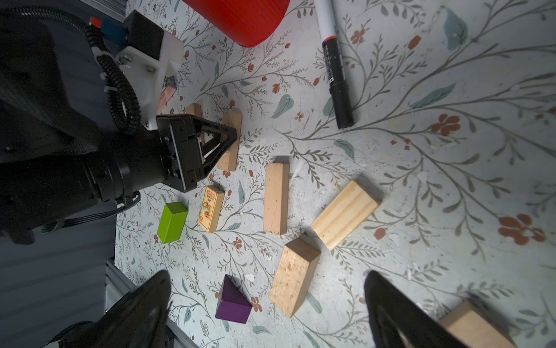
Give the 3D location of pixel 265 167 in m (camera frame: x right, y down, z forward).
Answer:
(-0.003, -0.002, 0.228)

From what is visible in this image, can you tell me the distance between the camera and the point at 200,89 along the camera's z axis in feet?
1.09

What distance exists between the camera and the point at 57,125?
0.385 ft

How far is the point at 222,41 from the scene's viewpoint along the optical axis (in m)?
0.30

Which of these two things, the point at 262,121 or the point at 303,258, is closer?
the point at 303,258

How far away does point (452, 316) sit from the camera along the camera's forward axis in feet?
0.45

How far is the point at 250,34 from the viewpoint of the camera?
0.24m

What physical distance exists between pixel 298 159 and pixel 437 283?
151mm

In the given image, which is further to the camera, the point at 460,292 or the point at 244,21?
the point at 244,21

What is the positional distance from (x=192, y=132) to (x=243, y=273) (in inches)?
7.31

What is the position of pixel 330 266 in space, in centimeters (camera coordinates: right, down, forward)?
(6.3, 9.1, 19.5)

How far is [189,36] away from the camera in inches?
14.12

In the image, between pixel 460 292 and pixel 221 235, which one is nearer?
pixel 460 292

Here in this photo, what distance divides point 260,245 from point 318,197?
3.90 inches

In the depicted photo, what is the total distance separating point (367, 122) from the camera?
0.18 meters

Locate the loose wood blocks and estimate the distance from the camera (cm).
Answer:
(276,198), 21.8 cm

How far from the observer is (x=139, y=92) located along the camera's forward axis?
181 mm

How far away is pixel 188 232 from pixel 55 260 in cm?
47.9
